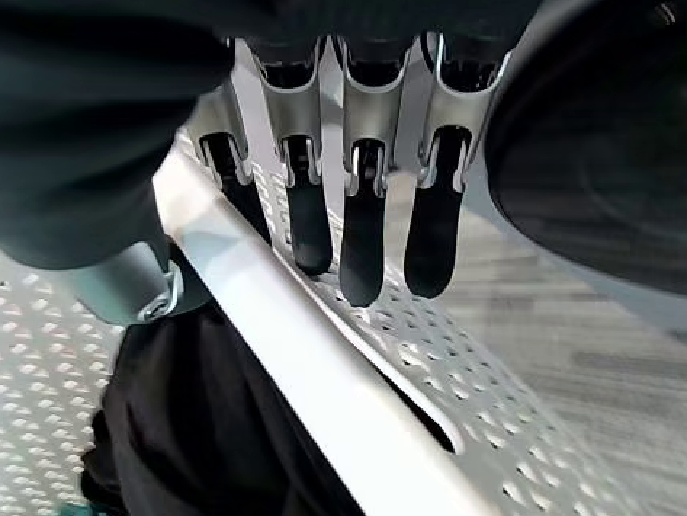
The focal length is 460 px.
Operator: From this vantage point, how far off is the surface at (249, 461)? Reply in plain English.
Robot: That's 0.166 meters.
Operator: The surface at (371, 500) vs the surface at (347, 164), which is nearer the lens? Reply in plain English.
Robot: The surface at (371, 500) is closer to the camera.
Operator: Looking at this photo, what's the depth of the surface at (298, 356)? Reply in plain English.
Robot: 0.082 meters from the camera.
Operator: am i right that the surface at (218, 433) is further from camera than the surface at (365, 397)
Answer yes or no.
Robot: Yes
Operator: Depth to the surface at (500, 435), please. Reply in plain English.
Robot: 0.160 meters or so.
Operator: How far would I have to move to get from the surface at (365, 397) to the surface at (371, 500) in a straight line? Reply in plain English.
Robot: They're about 0.016 meters apart.
